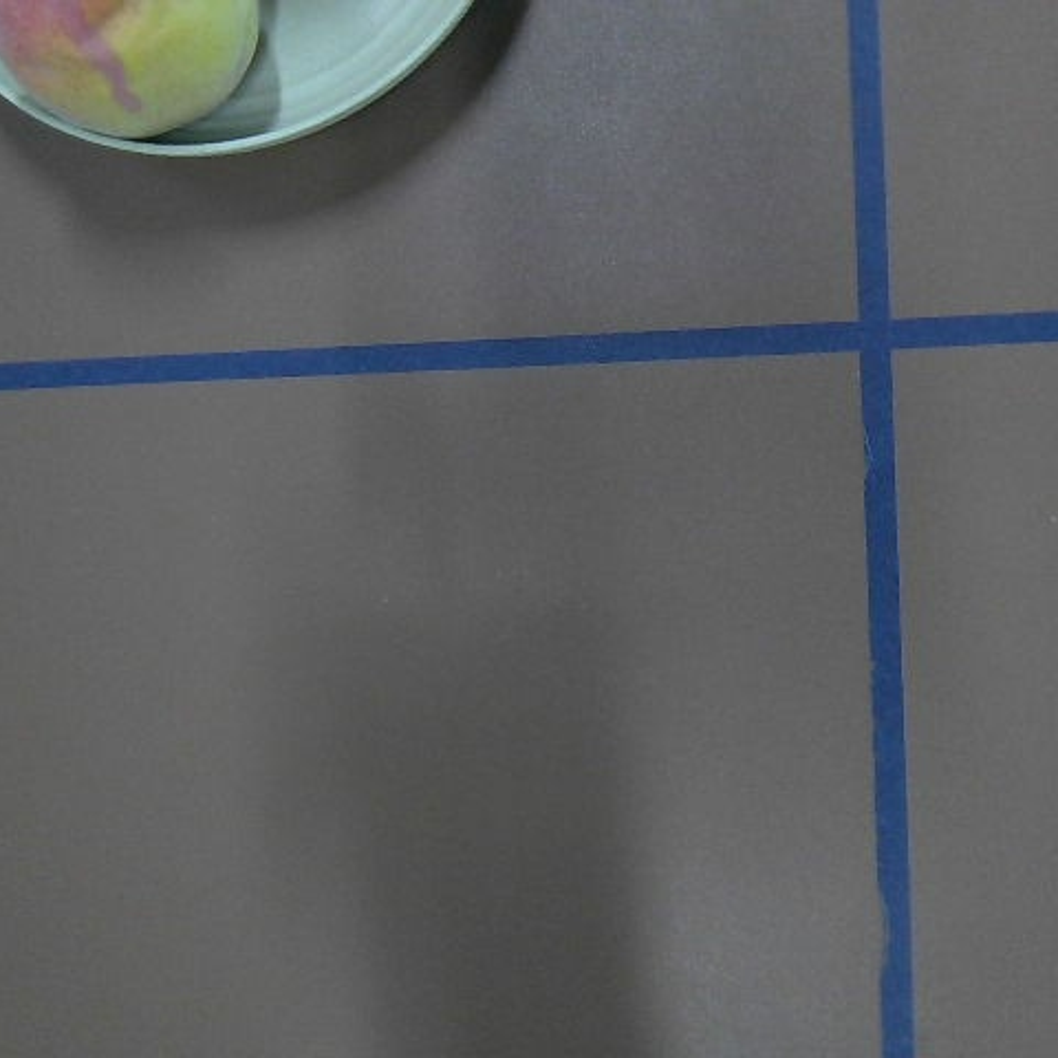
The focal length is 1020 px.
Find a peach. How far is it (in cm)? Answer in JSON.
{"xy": [124, 56], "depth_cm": 30.8}
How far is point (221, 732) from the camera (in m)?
0.36
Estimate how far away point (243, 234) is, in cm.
36.7
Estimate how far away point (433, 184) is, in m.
0.36
